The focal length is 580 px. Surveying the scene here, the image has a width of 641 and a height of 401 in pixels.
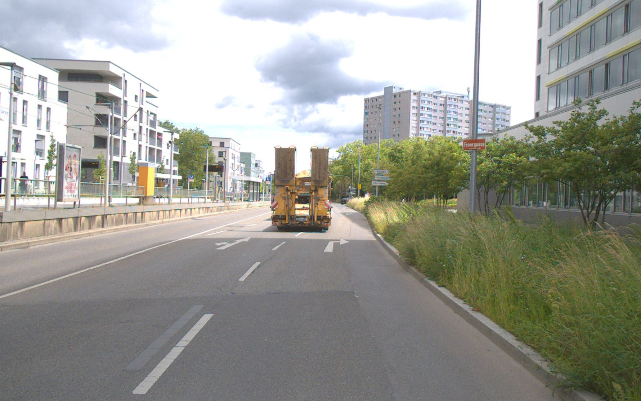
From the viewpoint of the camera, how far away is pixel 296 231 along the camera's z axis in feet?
83.6

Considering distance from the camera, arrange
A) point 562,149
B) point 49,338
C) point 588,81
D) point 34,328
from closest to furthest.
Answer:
point 49,338 → point 34,328 → point 562,149 → point 588,81

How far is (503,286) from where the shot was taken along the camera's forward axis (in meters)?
8.06

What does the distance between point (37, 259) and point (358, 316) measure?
30.8 feet

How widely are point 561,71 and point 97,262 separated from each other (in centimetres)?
4621

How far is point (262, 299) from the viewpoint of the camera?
870 centimetres

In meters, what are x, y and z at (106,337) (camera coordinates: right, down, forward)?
(-2.28, 1.39, 6.25)

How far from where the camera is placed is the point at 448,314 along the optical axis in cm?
773

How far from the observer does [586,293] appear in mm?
4641

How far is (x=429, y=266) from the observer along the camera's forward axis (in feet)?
34.8

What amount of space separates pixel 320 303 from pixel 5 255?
950 cm

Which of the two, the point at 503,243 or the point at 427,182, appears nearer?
the point at 503,243

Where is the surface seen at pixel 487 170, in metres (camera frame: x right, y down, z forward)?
(6.37, -1.10, 22.10)

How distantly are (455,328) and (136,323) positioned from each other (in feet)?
12.5

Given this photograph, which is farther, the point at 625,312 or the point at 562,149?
the point at 562,149

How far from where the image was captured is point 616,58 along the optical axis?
40350 mm

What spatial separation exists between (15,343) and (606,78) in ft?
145

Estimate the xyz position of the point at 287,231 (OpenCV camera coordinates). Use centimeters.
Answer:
(-145, 129, 2575)

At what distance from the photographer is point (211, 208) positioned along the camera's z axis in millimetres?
43952

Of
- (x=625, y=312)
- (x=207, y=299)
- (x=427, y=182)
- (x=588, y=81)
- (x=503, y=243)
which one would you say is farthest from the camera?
(x=588, y=81)

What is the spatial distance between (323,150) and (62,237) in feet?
34.5

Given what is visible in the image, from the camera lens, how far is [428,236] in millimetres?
12585

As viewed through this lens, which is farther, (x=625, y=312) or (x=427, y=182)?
(x=427, y=182)
